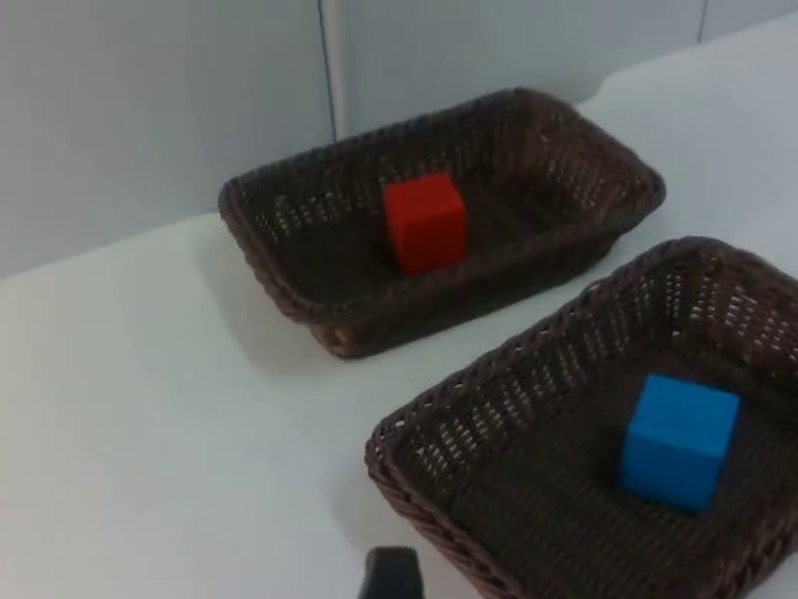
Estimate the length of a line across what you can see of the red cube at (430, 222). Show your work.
Real size: about 5.6 cm
Opposite edges: (389, 232), (466, 214)
Size in pixels = sqrt((466 - 389)^2 + (232 - 214)^2) = 79 px
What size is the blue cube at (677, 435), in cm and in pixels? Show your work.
Real size: about 7.0 cm
Opposite edges: (659, 502), (693, 383)
Size in pixels = sqrt((693 - 659)^2 + (502 - 383)^2) = 124 px
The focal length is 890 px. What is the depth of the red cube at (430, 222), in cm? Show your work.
Depth = focal length * real size / size in pixels = 890 * 5.6 / 79 = 63.1 cm
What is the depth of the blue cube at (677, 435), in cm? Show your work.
Depth = focal length * real size / size in pixels = 890 * 7.0 / 124 = 50.2 cm
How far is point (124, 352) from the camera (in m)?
0.666
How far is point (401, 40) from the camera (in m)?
0.762
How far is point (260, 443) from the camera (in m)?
0.591
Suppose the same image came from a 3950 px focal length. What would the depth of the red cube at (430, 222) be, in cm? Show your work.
Depth = focal length * real size / size in pixels = 3950 * 5.6 / 79 = 280.0 cm
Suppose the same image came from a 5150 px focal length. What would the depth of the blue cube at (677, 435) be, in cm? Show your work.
Depth = focal length * real size / size in pixels = 5150 * 7.0 / 124 = 290.7 cm
